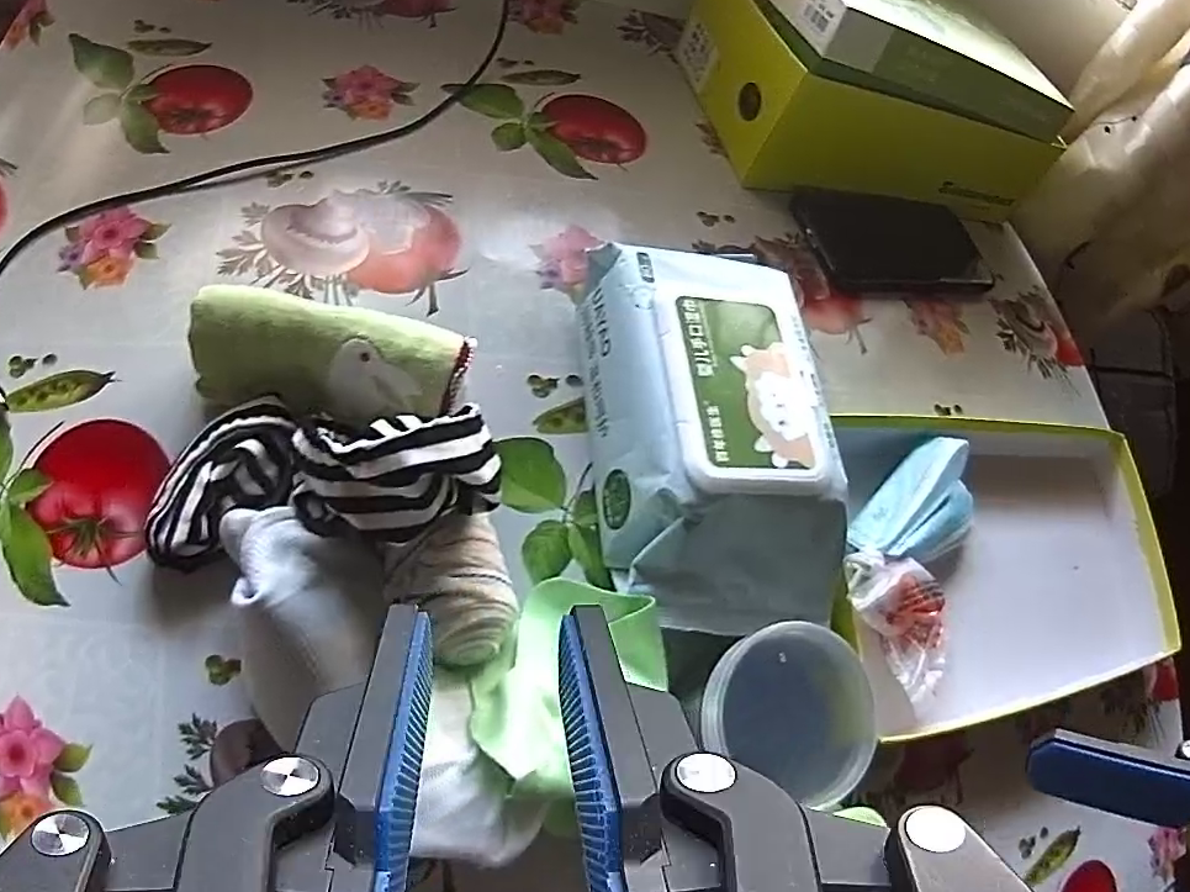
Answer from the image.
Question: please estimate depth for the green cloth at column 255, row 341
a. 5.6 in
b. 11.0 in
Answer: b. 11.0 in

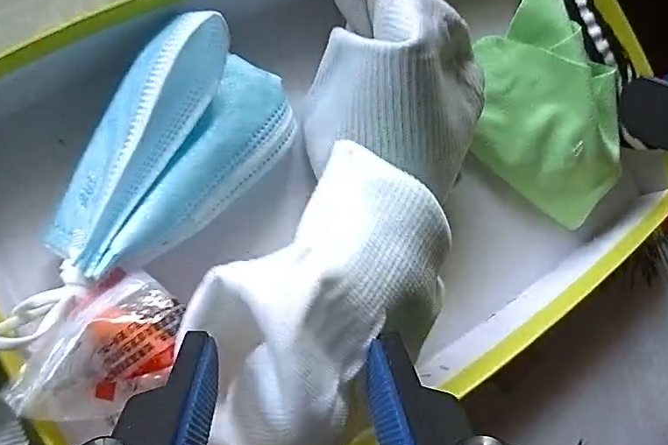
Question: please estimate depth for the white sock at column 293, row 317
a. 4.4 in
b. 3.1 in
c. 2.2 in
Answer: a. 4.4 in

